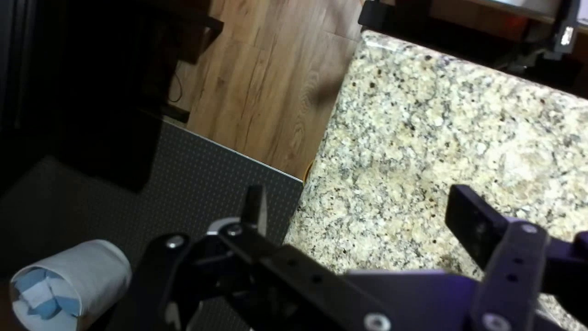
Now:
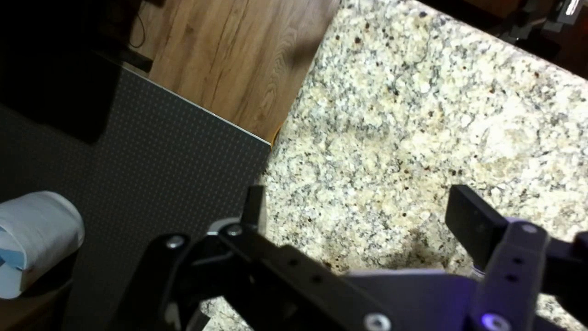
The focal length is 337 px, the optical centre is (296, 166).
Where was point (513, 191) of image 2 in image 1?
[538, 212]
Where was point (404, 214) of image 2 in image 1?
[434, 241]
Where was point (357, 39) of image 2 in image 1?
[372, 84]
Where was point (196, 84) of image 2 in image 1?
[229, 130]
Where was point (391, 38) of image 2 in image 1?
[402, 81]
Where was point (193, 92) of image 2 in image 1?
[227, 138]
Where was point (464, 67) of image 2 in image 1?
[472, 100]
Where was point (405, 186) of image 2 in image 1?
[432, 214]
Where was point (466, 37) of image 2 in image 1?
[470, 73]
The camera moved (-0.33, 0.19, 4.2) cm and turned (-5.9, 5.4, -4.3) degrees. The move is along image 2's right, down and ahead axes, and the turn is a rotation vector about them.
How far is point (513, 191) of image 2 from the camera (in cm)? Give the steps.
In image 1: (538, 212)
Lens distortion: small
Without the rotation = (538, 212) rotated by (5.9, -5.4, 4.3) degrees = (488, 191)
Disparity in x = 488 - 513 = -25 px
Pixels from centre = 488 - 296 = 192 px
Depth = (focal length * move right - pixels from centre * move ahead) / disparity = (337 * (-0.33) - 192 * 4.2) / (-25) = (-111.21 - 806.4) / (-25) = -917.61 / (-25) = 36.7 cm
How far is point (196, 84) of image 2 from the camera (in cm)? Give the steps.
In image 1: (229, 130)
Lens distortion: small
Without the rotation = (229, 130) rotated by (5.9, -5.4, 4.3) degrees = (198, 87)
Disparity in y = 87 - 84 = 3 px, too small to triangulate
Depth by eye: about 136.2 cm
